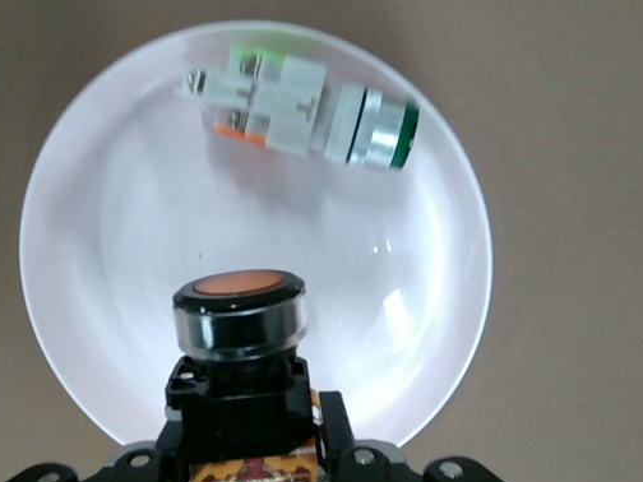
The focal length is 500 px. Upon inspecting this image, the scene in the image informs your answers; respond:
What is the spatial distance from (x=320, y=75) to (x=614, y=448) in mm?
196

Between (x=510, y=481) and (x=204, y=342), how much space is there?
0.167 metres

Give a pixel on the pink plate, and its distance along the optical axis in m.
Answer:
[101,248], 0.207 m

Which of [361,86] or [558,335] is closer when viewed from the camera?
[361,86]

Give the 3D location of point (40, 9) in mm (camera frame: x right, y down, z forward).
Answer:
(-115, -95, 193)

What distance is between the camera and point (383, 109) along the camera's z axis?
0.167 meters

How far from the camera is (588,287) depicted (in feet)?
0.671

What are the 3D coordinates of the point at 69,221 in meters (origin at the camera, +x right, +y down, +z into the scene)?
(-0.106, -0.008, 0.201)

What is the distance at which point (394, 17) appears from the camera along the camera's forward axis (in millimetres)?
190

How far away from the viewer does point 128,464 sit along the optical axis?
112mm

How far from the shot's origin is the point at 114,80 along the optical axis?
181 mm

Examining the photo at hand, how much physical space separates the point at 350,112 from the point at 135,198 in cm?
9.9

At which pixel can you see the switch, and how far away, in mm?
(239, 338), 124 mm

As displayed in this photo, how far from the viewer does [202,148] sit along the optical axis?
199 millimetres

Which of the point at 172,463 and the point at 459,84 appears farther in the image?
the point at 459,84

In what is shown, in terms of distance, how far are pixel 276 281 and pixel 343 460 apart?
5.2 centimetres

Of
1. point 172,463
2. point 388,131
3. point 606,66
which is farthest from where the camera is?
point 606,66

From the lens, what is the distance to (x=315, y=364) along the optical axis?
21.1 centimetres

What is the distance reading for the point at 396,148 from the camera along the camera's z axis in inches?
6.66
